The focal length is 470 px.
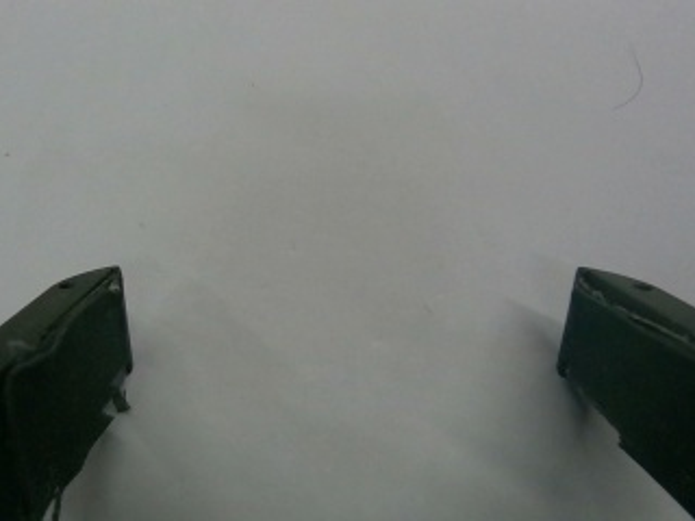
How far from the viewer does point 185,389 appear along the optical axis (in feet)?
0.313

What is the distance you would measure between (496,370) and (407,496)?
0.032 meters

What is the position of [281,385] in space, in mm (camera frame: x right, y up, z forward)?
(-14, -26, 98)

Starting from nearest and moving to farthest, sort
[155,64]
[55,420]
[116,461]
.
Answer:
[55,420]
[116,461]
[155,64]

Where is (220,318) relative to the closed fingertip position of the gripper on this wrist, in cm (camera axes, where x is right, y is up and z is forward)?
(-2.6, -0.6, -1.0)

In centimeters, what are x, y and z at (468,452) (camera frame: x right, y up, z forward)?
(2.4, -3.8, 9.6)

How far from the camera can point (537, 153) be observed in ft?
0.430

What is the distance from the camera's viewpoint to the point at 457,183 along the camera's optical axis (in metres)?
0.124

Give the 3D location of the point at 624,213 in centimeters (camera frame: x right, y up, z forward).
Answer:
(6.9, 1.2, 12.5)

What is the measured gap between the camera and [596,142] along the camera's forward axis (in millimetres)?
134

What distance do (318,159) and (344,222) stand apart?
2.0 cm

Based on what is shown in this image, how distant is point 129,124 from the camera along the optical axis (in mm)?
123

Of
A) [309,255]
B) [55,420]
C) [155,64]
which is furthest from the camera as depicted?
[155,64]

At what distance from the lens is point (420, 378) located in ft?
0.333

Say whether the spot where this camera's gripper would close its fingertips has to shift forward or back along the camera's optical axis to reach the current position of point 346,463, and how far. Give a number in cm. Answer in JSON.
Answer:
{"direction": "back", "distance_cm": 2.0}

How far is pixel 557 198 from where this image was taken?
0.125m

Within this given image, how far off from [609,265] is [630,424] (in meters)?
0.052

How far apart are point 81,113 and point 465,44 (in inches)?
4.50

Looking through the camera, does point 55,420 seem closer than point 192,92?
Yes

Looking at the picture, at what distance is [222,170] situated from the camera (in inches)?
4.70

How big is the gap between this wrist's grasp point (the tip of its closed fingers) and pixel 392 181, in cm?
3.1

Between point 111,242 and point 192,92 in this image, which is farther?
point 192,92

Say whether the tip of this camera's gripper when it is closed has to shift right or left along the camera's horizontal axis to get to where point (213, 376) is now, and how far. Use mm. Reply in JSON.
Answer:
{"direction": "left", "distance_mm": 26}

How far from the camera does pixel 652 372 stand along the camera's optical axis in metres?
0.070

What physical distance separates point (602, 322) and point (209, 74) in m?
0.116

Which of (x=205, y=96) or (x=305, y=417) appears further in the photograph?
(x=205, y=96)

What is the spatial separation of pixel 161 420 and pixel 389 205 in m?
0.072
